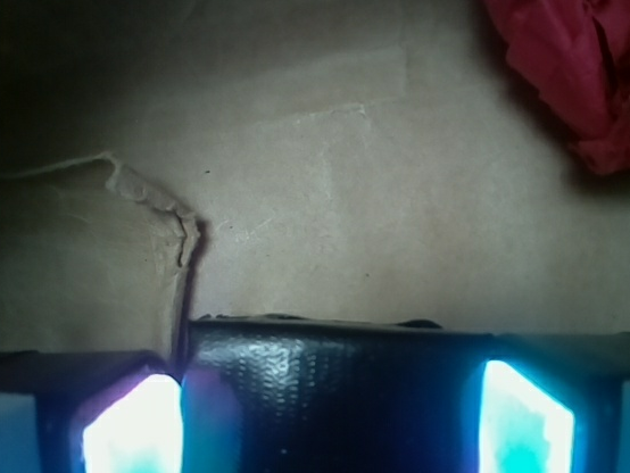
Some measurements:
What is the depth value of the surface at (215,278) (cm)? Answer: 8.1 centimeters
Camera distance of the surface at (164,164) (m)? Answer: 0.086 meters
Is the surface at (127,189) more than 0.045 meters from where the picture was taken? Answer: yes
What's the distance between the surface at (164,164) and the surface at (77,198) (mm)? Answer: 23 millimeters
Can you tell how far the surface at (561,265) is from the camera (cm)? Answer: 7.2 centimeters
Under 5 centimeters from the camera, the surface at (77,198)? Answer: no
